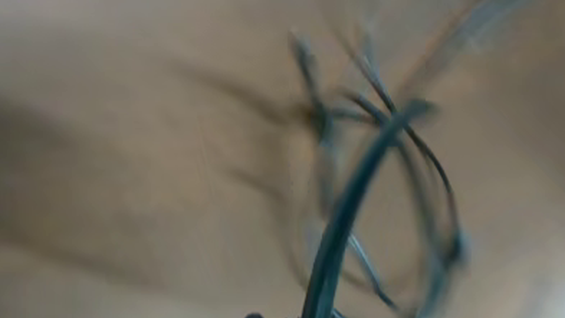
How far from point <419, 120> is point <295, 285>?
1. 4.2 in
2. 1.2 in
3. 7.8 in
4. 2.3 in
Answer:
3
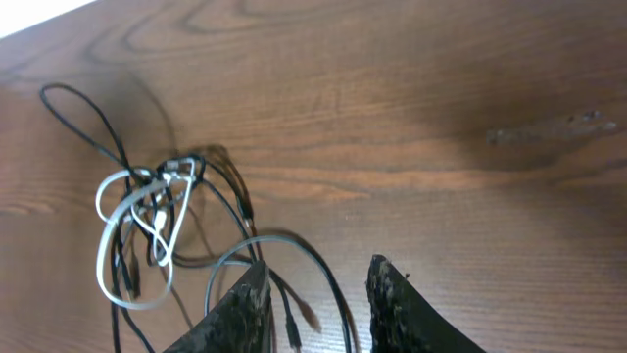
How far from point <262, 120> is point <525, 321>?
1. 11.4 in
2. 6.8 in
Answer:
1
